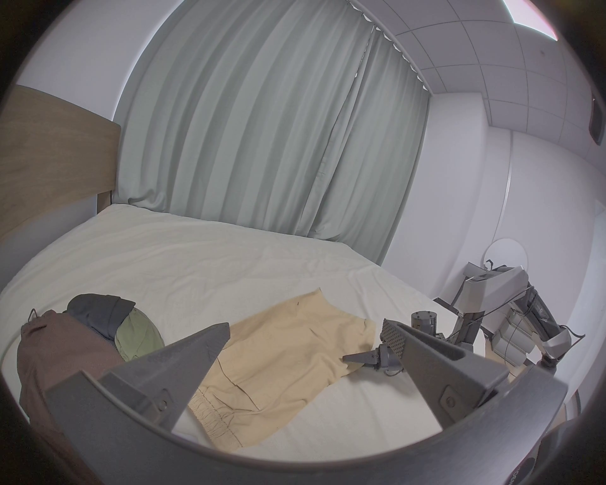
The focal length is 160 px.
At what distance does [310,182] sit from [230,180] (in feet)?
2.033

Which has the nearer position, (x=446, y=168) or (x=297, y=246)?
(x=297, y=246)

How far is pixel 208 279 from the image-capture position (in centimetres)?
45.4

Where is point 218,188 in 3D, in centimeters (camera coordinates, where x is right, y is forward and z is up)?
(-56.1, 98.9, 36.3)

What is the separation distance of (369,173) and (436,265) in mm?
1418

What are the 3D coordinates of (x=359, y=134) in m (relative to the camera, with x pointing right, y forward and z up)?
(0.516, 1.267, 0.982)

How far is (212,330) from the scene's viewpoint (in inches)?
2.95

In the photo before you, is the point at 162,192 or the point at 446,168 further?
the point at 446,168

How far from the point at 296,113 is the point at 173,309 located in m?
1.297

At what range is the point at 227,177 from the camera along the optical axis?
995mm

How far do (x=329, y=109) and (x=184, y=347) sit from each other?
61.57 inches

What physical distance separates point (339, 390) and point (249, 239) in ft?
2.744

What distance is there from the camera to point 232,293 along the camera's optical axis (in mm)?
440

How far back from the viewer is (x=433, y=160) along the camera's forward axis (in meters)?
1.629

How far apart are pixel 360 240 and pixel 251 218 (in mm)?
1236

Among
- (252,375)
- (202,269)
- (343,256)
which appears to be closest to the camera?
(252,375)

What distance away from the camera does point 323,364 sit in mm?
280

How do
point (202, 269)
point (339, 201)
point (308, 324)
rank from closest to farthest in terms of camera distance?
point (308, 324) < point (202, 269) < point (339, 201)

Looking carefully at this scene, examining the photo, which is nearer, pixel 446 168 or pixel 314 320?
pixel 314 320

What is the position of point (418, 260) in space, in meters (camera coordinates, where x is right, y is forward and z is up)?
(1.480, 1.818, -0.221)

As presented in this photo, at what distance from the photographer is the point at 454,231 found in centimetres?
155.8

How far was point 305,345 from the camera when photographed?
32.3 cm

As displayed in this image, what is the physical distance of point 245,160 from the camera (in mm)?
995
